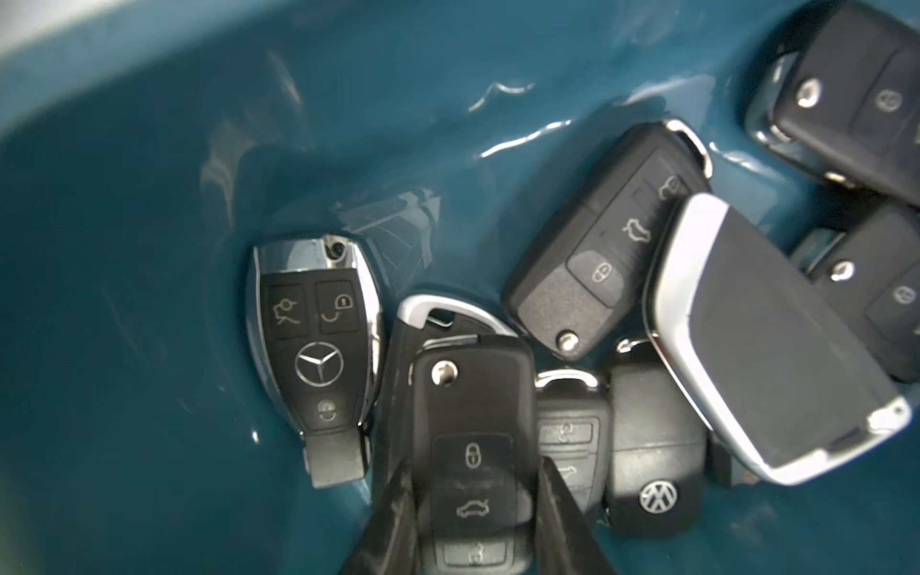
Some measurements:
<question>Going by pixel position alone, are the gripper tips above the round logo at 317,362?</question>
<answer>No</answer>
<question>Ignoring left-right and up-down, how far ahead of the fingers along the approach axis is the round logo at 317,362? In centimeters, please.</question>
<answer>0.7</answer>
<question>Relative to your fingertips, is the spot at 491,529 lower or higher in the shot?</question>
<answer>Lower</answer>
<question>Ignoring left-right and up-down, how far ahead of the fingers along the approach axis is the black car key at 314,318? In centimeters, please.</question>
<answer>1.1</answer>
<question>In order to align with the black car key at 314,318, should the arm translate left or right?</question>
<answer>left</answer>
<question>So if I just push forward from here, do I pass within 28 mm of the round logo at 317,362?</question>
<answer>No</answer>
